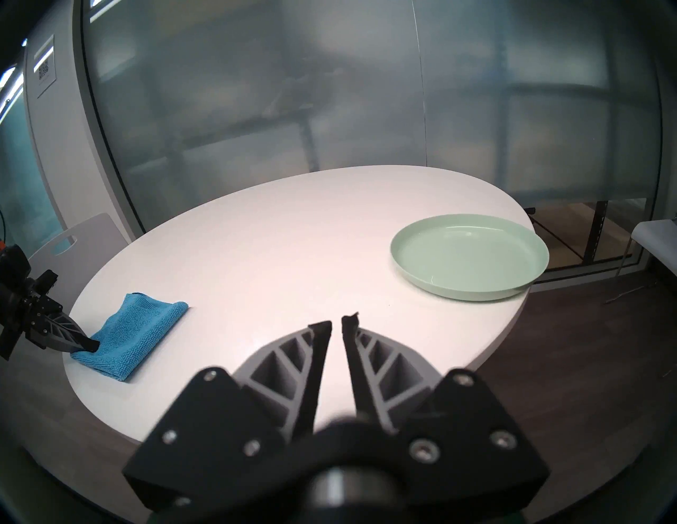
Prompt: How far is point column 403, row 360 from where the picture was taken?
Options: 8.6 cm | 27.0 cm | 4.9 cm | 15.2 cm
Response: 8.6 cm

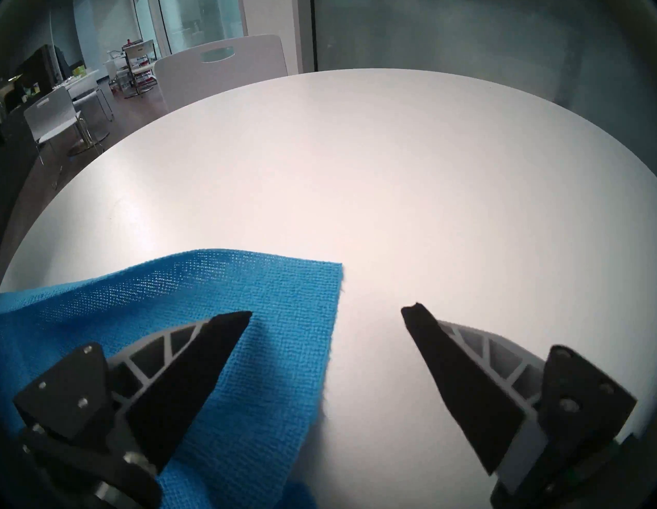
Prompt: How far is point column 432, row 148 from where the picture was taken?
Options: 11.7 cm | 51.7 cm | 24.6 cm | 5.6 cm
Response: 24.6 cm

